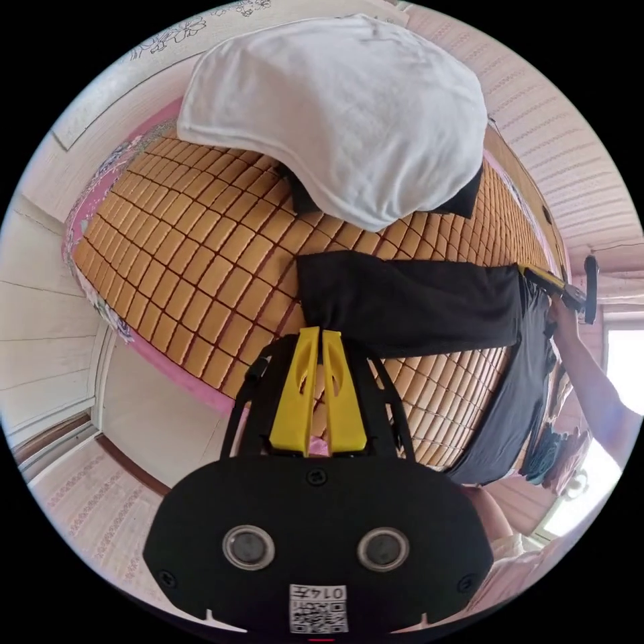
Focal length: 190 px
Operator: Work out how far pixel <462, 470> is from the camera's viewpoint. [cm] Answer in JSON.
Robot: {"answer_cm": 31.3}
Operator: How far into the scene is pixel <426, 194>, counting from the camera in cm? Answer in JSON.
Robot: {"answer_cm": 13.7}
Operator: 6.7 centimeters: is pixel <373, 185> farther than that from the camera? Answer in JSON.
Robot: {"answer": true}
